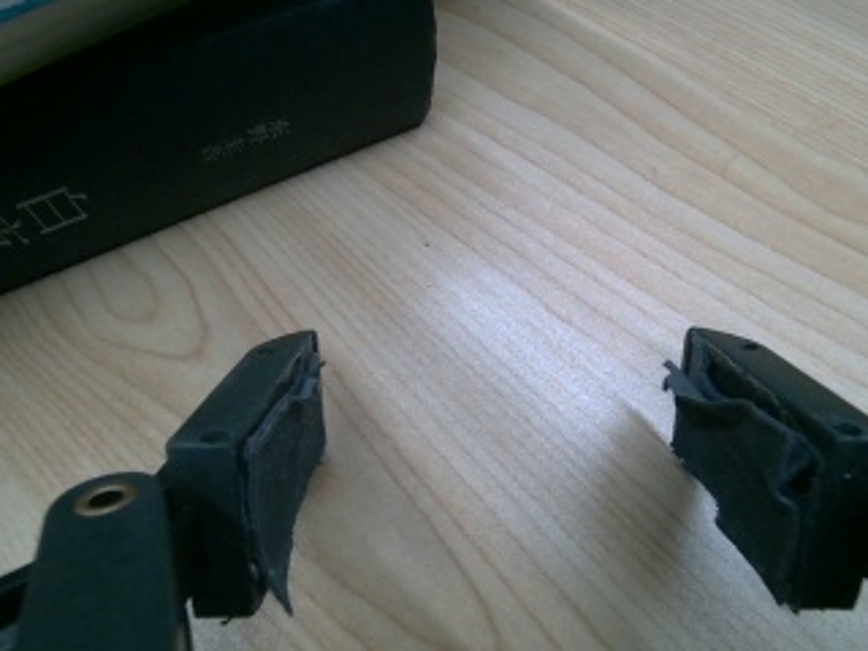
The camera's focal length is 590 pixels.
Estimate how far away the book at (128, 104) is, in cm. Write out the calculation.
Actual size: about 3.6 cm
Opposite edges: (103, 41), (175, 220)
Size in pixels = sqrt((175 - 103)^2 + (220 - 41)^2) = 193 px
Depth = focal length * actual size / size in pixels = 590 * 3.6 / 193 = 11.0 cm
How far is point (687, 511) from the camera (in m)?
0.103
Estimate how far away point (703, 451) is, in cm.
8.4
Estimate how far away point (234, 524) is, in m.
0.062
